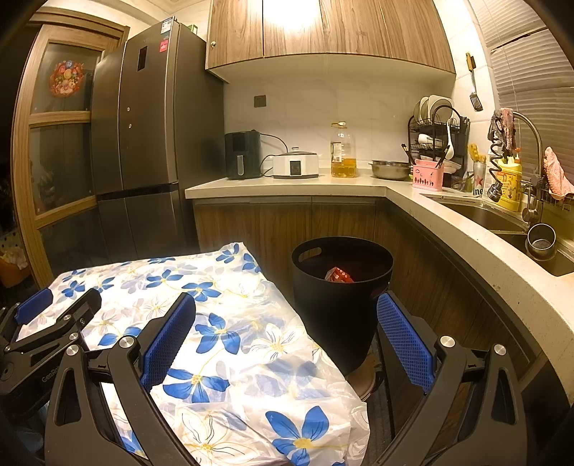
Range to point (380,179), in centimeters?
121.7cm
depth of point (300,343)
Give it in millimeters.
326mm
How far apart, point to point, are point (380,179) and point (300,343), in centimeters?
116.2cm
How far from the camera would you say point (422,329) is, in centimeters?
7.5cm
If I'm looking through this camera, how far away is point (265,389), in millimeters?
250mm
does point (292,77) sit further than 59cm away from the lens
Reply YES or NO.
YES
